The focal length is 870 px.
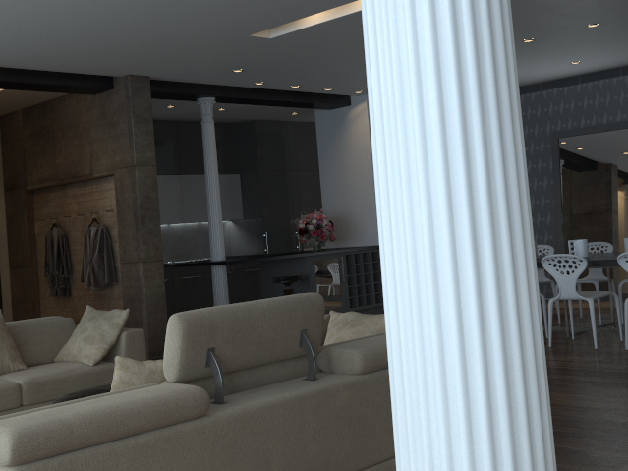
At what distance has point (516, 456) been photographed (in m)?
0.92

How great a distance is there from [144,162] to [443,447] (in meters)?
8.50

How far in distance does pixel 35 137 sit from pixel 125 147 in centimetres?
190

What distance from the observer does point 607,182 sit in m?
11.4

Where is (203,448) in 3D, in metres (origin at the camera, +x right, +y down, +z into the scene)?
(-0.38, 0.73, 3.03)

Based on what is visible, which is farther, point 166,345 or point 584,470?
point 584,470

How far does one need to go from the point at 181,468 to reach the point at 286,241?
35.5 feet

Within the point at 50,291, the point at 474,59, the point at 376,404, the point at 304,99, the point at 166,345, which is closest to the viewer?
the point at 474,59

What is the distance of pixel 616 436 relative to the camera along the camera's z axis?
470cm

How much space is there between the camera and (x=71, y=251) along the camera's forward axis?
10222mm

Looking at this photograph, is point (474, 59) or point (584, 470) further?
point (584, 470)

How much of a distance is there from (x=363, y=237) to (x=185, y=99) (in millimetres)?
3240

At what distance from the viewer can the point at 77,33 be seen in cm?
715

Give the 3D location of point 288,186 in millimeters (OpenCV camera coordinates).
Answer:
(-409, -786, 13870)

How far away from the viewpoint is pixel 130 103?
9061 millimetres

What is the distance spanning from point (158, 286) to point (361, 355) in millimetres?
5818

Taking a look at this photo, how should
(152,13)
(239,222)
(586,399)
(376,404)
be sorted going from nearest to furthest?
1. (376,404)
2. (586,399)
3. (152,13)
4. (239,222)

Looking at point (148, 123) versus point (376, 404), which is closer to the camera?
point (376, 404)

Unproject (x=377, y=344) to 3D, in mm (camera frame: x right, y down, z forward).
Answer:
(276, 471, 3807)

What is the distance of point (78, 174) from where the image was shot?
9.84 meters

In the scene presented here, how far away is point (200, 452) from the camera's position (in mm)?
3024

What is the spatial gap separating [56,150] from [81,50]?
262 cm

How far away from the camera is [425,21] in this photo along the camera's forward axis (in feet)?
3.02
